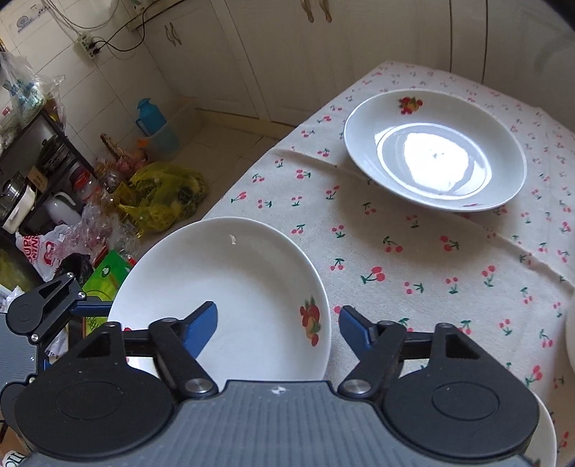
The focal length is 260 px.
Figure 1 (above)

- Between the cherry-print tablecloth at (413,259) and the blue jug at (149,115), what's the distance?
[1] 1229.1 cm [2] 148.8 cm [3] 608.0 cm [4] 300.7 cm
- [2]
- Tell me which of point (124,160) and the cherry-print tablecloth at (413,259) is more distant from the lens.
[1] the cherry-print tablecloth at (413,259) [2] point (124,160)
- [2]
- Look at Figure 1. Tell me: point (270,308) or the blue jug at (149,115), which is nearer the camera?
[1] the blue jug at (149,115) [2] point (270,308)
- [2]
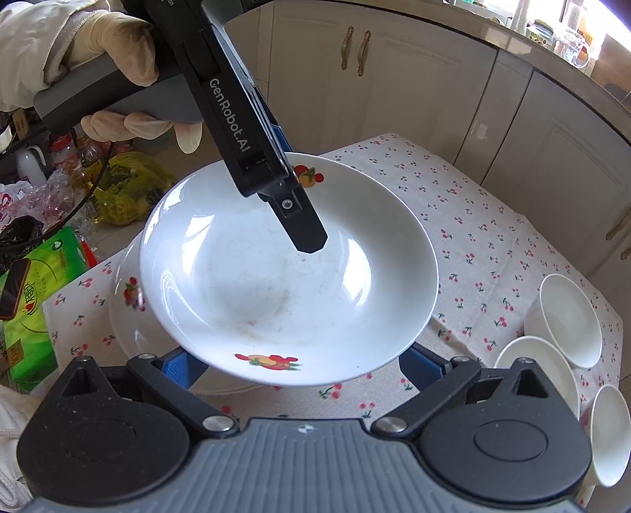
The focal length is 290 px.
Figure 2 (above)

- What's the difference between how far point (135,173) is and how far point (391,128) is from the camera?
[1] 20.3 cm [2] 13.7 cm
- [1]
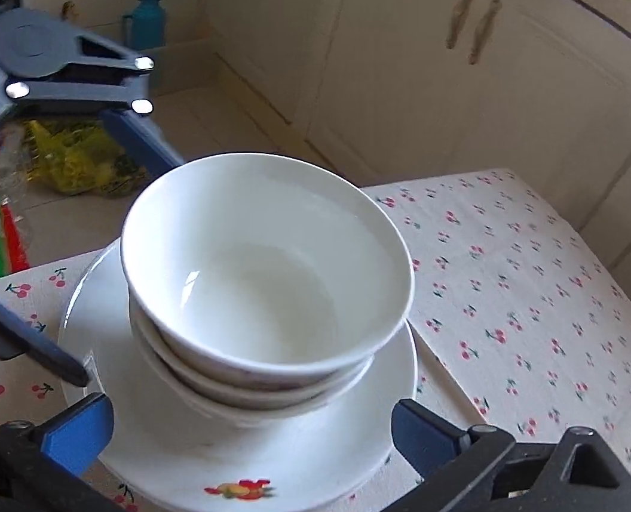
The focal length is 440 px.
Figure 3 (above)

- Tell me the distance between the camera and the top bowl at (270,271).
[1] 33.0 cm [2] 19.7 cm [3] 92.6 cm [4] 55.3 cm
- [2]
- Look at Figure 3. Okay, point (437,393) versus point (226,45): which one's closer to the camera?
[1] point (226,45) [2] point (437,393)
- [2]
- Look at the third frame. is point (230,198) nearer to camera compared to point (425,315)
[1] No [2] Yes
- [2]
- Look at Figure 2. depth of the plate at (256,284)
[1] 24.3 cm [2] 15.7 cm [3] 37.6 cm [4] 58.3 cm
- [2]
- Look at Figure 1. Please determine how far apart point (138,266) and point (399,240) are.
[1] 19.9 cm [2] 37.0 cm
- [1]
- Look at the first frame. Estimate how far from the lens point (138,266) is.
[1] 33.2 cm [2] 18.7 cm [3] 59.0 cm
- [2]
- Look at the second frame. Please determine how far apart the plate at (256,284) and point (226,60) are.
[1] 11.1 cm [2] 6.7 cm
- [1]
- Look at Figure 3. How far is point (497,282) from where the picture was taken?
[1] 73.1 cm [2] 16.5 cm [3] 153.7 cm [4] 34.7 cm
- [4]
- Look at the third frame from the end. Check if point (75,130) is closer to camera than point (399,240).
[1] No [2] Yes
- [1]
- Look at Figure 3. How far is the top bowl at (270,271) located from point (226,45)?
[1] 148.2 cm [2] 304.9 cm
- [1]
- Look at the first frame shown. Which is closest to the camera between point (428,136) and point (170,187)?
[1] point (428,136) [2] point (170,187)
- [1]
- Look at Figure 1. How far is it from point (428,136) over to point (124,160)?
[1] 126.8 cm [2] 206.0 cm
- [1]
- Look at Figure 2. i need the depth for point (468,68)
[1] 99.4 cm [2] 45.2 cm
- [2]
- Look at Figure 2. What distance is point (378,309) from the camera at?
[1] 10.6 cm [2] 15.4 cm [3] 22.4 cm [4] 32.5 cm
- [2]
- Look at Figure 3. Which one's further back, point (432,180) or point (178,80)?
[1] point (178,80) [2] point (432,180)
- [1]
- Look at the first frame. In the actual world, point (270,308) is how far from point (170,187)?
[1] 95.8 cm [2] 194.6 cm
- [1]
